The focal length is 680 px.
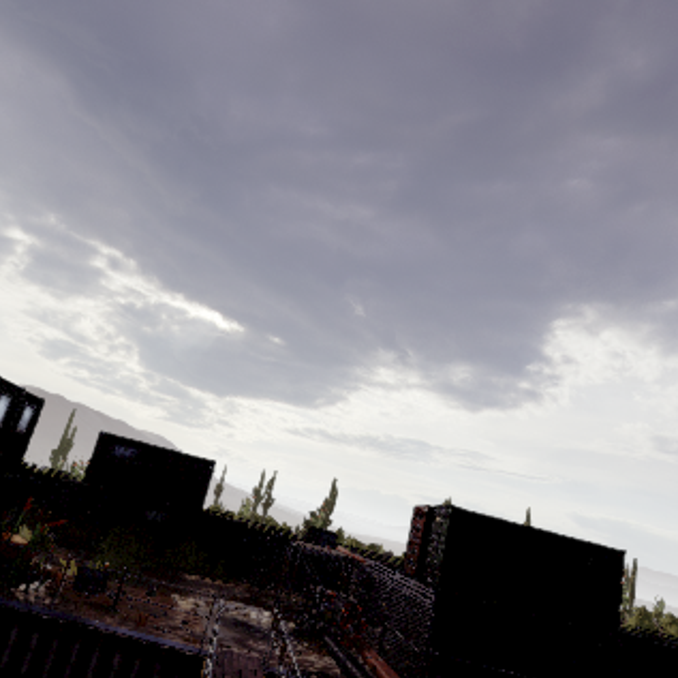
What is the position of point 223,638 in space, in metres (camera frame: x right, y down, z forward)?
(-3.33, 8.27, 20.04)

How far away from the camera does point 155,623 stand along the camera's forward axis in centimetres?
1913

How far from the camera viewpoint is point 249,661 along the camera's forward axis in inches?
711

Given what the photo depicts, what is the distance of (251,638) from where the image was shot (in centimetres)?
2098

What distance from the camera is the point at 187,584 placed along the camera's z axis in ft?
97.6

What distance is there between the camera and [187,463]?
3576 cm

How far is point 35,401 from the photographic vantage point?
74.6ft

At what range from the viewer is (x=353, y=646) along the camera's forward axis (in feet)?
79.3

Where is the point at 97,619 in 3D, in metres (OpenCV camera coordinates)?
(-6.30, 7.10, 18.23)

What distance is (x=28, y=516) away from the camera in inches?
1328

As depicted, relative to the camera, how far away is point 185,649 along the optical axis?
17650 mm
